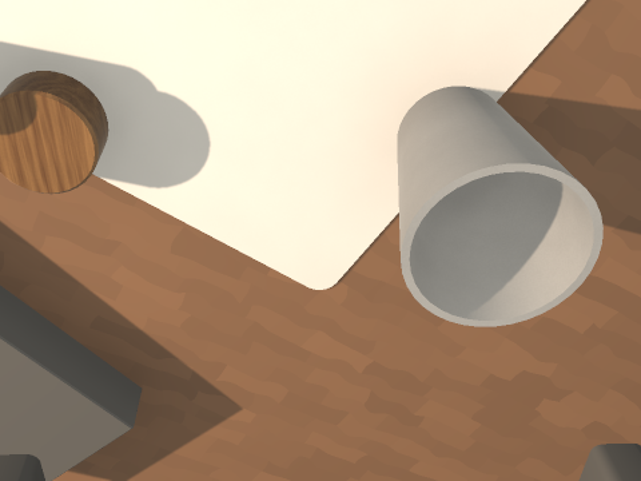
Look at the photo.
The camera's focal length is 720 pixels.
What's the camera's distance to the cylinder at (46, 132)? (Unit: inches)
11.1

Could you tell me how far apart the cylinder at (46, 132) and the cup at (490, 221) really are? (Unit: inches)
7.2

nearer the camera? the cup at (490, 221) or the spot at (411, 218)
spot at (411, 218)

Give the 3D distance separating the spot at (64, 225) and the spot at (12, 317). (Unit: inches)
2.2

